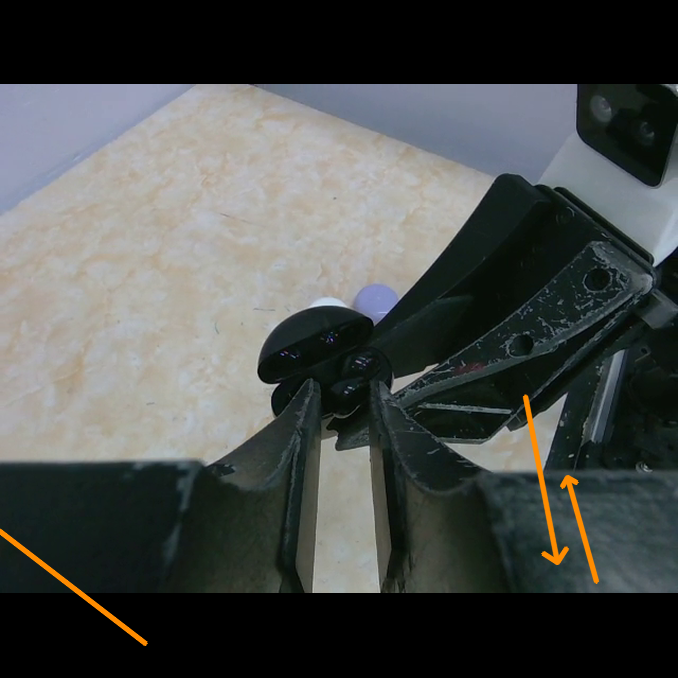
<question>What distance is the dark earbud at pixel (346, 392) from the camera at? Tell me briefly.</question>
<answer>The camera is 15.1 centimeters from the dark earbud at pixel (346, 392).</answer>
